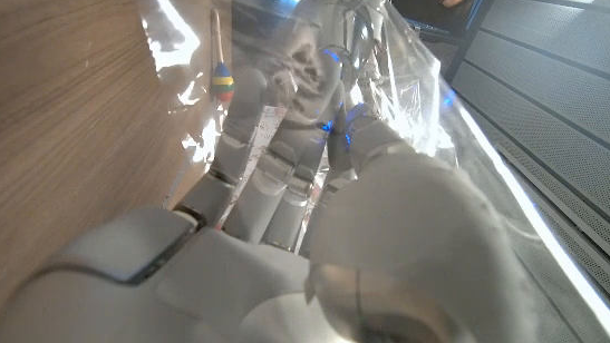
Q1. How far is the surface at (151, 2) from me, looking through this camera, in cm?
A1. Estimated at 33.9 centimetres.

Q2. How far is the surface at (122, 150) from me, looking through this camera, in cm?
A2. Estimated at 29.7 centimetres.

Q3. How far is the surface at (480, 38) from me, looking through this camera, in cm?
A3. Estimated at 184.8 centimetres.

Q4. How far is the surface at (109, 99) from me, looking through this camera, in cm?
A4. Estimated at 26.8 centimetres.

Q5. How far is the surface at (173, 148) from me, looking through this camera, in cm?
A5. Estimated at 45.3 centimetres.

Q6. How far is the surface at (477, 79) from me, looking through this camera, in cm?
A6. Estimated at 182.5 centimetres.

